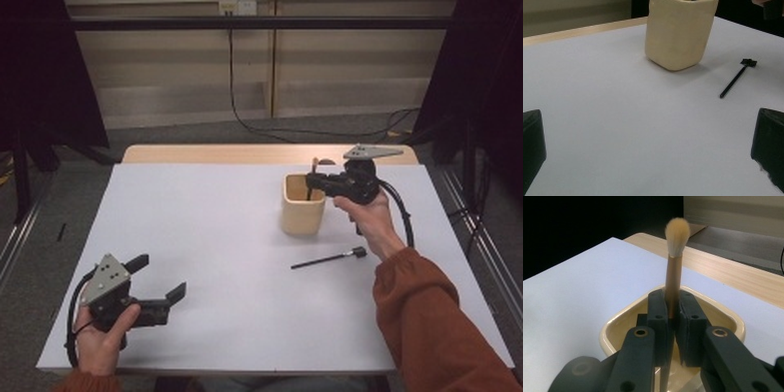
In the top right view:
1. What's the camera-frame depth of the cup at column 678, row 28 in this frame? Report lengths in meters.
0.329m, roughly.
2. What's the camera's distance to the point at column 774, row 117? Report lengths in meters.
Roughly 0.088m from the viewpoint.
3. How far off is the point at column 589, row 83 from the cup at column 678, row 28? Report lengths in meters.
0.150m
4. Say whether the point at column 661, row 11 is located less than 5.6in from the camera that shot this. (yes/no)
No
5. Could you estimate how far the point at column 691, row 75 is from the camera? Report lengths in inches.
That's 14.7in.
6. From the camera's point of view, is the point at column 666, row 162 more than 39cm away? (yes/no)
No
